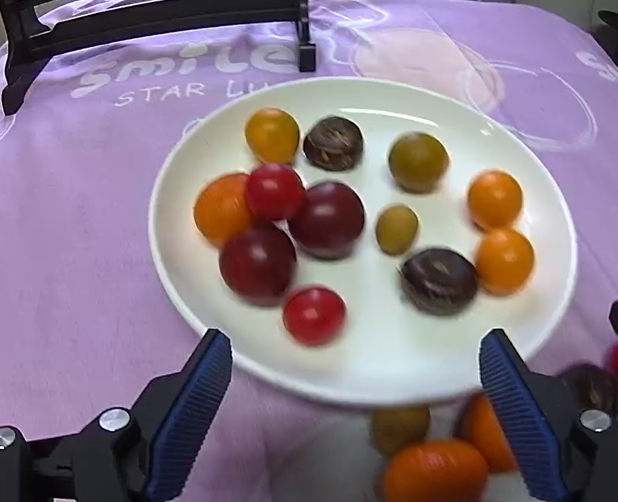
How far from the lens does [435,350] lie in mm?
206

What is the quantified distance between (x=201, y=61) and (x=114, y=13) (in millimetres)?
134

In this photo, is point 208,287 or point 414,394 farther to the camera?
point 208,287

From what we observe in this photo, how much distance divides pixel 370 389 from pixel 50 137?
34.2 cm

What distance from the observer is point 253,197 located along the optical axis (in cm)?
20.6

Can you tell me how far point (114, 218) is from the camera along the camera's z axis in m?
0.268

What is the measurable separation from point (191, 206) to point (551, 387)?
225 millimetres

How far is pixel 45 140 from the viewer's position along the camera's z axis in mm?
317

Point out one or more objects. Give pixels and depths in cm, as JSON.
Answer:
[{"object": "white plate", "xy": [552, 218], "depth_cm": 23.7}, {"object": "purple tablecloth", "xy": [20, 259], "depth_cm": 24.4}]

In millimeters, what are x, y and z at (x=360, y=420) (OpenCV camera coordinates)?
(23, 83, 192)

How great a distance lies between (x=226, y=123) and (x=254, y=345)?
0.167 m

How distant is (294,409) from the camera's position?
196 mm

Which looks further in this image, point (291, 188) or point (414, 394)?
point (291, 188)

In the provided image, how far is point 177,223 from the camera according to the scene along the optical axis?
237 millimetres

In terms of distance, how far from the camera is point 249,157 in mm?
292

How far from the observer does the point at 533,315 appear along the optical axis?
0.199 meters

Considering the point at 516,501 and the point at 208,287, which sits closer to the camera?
the point at 516,501

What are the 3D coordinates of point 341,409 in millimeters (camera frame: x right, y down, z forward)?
(14, 78, 196)
